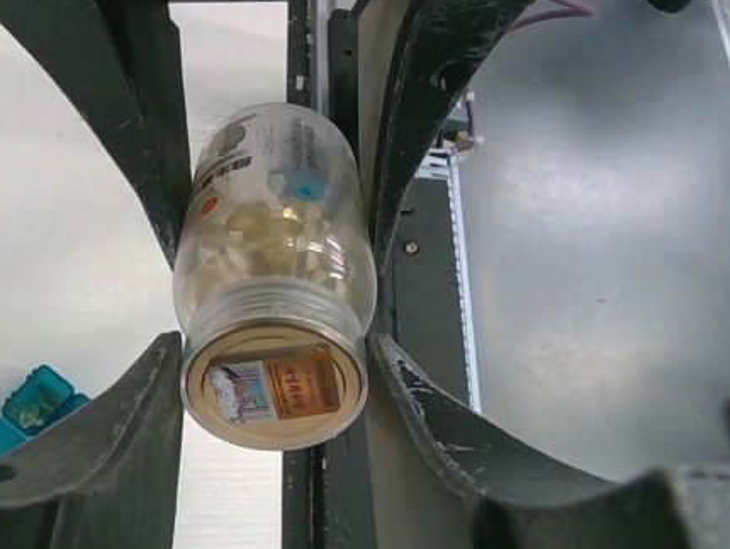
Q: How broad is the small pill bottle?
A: Around 0.049 metres across.
